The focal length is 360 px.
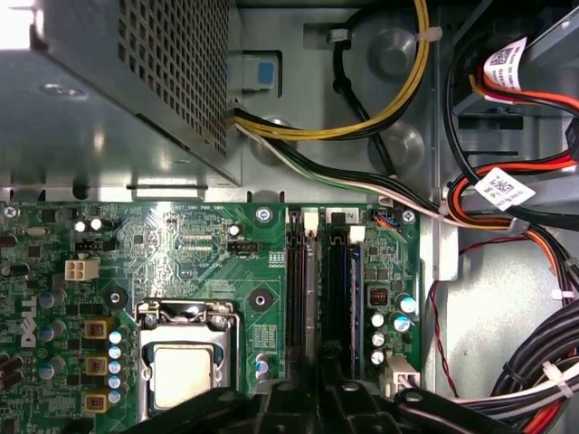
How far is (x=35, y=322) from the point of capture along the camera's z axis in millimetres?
185

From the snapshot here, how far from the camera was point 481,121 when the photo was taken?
0.605ft

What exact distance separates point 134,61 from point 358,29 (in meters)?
0.160

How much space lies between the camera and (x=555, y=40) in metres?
0.111

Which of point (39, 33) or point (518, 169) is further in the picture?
point (518, 169)

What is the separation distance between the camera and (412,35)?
0.192 metres

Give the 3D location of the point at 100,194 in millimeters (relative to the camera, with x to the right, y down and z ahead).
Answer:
(-100, -14, 191)

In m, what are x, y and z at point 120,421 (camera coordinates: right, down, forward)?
(-0.086, 0.103, 0.182)

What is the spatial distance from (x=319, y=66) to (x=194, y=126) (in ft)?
0.366

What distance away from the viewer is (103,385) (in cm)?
18.1

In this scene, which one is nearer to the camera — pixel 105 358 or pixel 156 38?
pixel 156 38

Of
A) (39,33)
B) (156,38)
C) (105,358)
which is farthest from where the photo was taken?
(105,358)

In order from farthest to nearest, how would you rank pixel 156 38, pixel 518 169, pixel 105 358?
pixel 105 358
pixel 518 169
pixel 156 38

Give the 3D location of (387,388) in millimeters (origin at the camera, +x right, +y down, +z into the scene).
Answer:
(45, 75, 160)

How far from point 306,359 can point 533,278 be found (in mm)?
140

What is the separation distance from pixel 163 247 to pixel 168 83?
0.376 feet

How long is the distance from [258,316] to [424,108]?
0.459 ft

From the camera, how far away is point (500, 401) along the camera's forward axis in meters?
0.129

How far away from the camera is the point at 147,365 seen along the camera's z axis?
17.7 cm

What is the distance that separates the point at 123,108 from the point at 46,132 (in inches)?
1.19

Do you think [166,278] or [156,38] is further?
[166,278]

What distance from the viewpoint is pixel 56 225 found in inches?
7.31

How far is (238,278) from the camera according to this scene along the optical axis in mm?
182
